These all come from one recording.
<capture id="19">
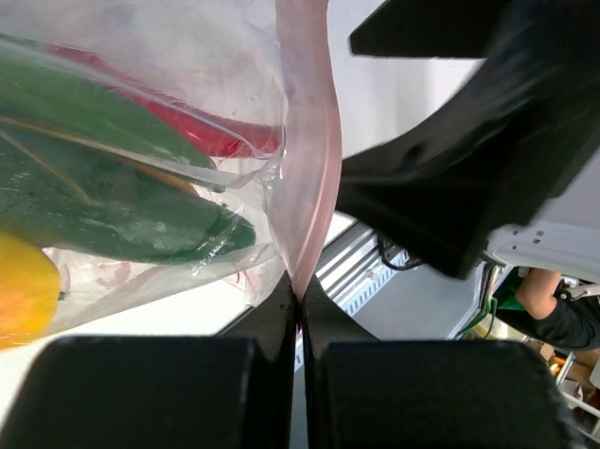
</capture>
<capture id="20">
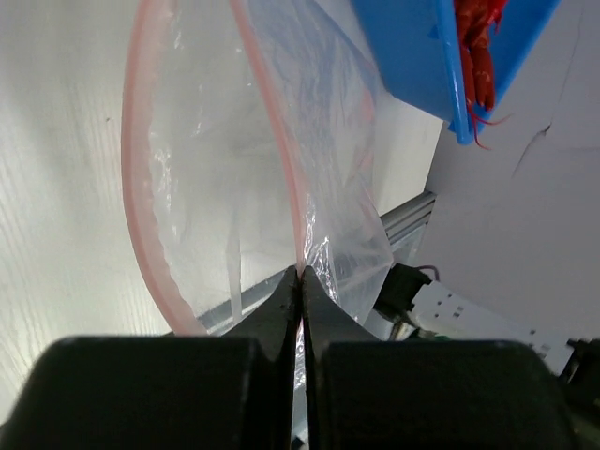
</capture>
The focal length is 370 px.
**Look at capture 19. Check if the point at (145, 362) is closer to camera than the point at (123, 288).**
yes

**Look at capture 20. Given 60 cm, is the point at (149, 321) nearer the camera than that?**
yes

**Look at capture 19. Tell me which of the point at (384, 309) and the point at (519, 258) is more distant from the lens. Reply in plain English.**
The point at (384, 309) is further away.

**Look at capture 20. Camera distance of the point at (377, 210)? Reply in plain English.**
Looks like 63.7 cm.

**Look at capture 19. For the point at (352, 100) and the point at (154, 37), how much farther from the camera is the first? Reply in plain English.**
The gap is 15.6 cm.

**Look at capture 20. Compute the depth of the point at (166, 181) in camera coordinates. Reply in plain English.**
Somewhere near 31.9 cm.

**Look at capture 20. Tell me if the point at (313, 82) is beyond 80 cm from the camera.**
no

